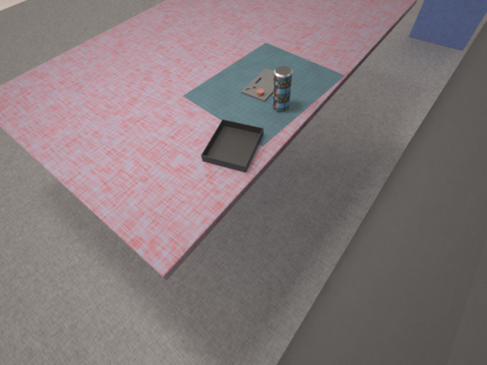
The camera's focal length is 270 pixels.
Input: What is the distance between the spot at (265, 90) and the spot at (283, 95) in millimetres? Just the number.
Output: 136
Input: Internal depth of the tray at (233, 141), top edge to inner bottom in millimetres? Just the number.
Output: 25
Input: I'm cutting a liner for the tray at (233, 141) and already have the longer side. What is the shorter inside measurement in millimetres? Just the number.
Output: 128
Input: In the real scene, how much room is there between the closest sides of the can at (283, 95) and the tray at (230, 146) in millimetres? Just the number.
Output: 105
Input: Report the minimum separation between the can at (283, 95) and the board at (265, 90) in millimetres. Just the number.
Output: 34
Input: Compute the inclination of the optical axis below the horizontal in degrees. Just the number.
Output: 55
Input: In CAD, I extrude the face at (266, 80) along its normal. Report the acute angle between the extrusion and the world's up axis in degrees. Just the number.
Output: 0
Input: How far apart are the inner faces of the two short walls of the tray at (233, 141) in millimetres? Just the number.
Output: 148
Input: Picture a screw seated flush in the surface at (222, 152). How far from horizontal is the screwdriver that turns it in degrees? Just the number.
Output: 90
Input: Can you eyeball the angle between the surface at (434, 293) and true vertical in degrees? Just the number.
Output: 0
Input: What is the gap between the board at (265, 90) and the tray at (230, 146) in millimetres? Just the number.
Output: 144
